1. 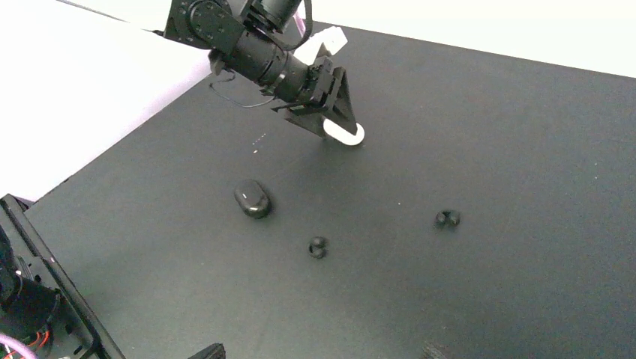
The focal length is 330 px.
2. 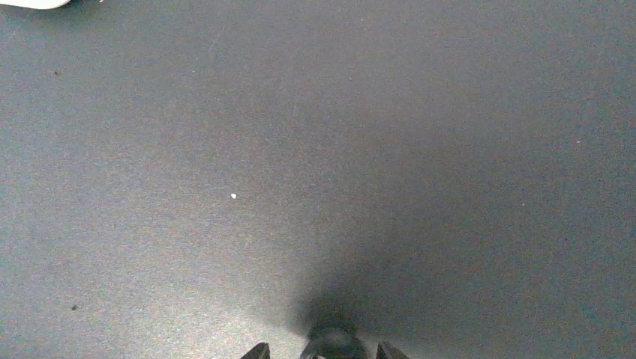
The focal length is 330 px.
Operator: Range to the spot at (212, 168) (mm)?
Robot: 136 millimeters.
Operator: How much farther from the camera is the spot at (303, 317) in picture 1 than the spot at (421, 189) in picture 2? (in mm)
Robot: 226 millimeters.
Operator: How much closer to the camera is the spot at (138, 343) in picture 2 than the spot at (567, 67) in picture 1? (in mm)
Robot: 399 millimeters.
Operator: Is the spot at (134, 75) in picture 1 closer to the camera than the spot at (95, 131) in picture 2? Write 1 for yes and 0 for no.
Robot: 0
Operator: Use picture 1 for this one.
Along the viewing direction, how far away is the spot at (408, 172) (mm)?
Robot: 449 millimeters.
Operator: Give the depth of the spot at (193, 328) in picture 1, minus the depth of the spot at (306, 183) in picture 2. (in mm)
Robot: 234 millimeters.
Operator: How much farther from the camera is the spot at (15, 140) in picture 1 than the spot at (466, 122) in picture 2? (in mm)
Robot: 435 millimeters.
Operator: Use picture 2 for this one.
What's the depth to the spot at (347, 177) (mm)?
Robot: 129 millimeters.
